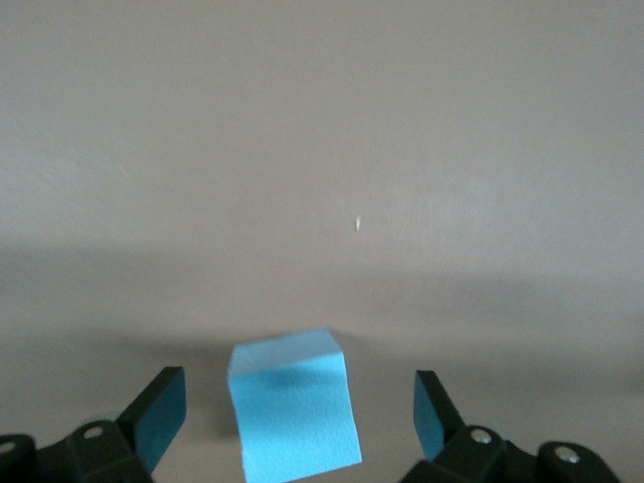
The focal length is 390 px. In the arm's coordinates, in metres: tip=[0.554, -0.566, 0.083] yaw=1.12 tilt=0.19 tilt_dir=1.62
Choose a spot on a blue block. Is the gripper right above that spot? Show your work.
Blue block: at (294, 406)
Going straight down, the gripper lands at: (296, 377)
Offset right in the picture ≈ -0.001 m
Offset up in the picture ≈ -0.014 m
Picture right, in the arm's axes = (cos(yaw), sin(yaw)) = (cos(1.12), sin(1.12)) = (0.436, 0.900)
Picture up, in the arm's axes = (-sin(yaw), cos(yaw)) = (-0.900, 0.436)
Move = offset right × picture right + offset up × picture up = -0.001 × (0.436, 0.900) + (-0.014) × (-0.900, 0.436) = (0.012, -0.007) m
Goal = tip + move = (0.554, -0.566) + (0.012, -0.007) = (0.566, -0.573) m
Length of the move = √(0.012² + (-0.007)²) = 0.014 m
Lined up (within 0.02 m)? 0.014 < 0.02, so yes
